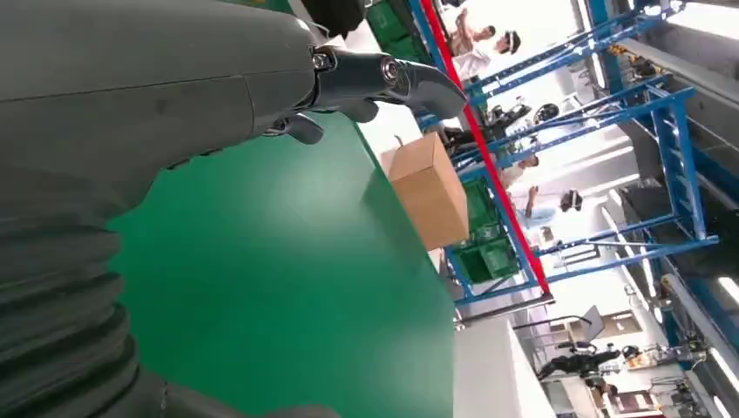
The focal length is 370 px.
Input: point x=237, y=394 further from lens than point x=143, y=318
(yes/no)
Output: yes
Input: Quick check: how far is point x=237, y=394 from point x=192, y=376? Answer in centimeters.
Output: 4.9 cm
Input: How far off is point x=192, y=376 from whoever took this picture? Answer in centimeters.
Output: 29.2 cm
